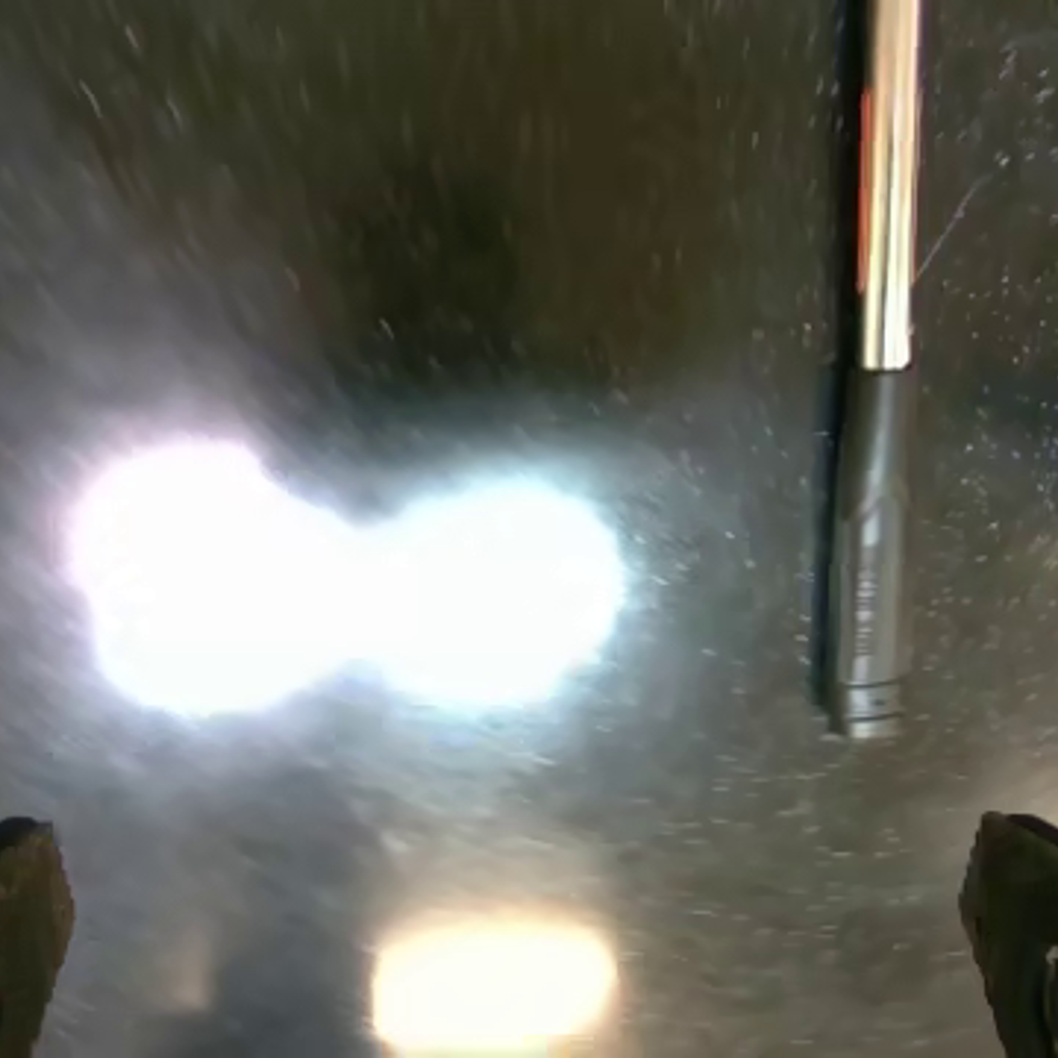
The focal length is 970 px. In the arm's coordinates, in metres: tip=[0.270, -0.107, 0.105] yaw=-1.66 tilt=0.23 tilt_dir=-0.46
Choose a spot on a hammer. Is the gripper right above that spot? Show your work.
Hammer: at (868, 559)
Where the gripper would land: (485, 550)
Offset right in the picture ≈ 0.079 m
Offset up in the picture ≈ -0.002 m
Picture right, in the arm's axes = (cos(yaw), sin(yaw)) = (cos(-1.66), sin(-1.66)) = (-0.089, -0.996)
Picture up, in the arm's axes = (-sin(yaw), cos(yaw)) = (0.996, -0.089)
Move = offset right × picture right + offset up × picture up = 0.079 × (-0.089, -0.996) + (-0.002) × (0.996, -0.089) = (-0.009, -0.079) m
New position = tip + move = (0.270, -0.107) + (-0.009, -0.079) = (0.261, -0.186) m
Length of the move = √((-0.009)² + (-0.079)²) = 0.080 m
Lined up (within 0.02 m)? 0.080 ≥ 0.02, so no
